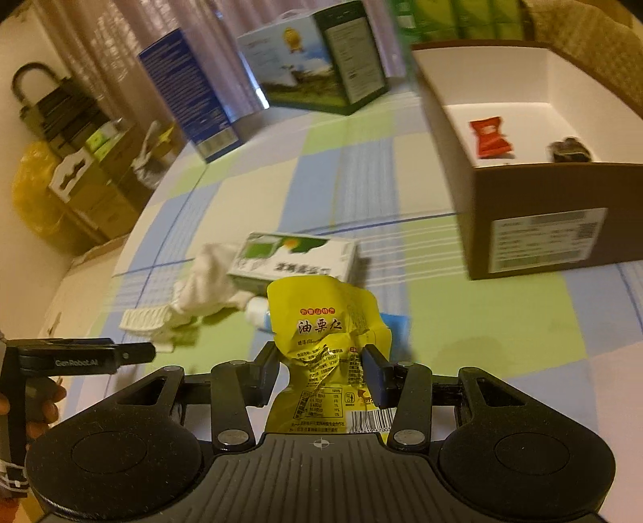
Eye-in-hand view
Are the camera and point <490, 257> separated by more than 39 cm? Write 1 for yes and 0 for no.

0

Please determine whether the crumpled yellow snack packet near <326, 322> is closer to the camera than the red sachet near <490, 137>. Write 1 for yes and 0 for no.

1

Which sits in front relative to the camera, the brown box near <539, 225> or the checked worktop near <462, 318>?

the brown box

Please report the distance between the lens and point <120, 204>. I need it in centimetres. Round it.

101 cm

